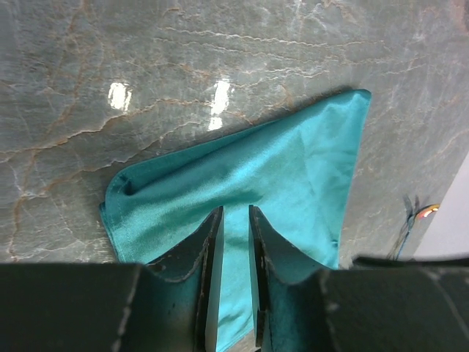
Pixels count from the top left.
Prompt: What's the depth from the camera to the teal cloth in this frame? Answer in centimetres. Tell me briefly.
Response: Roughly 24.8 cm.

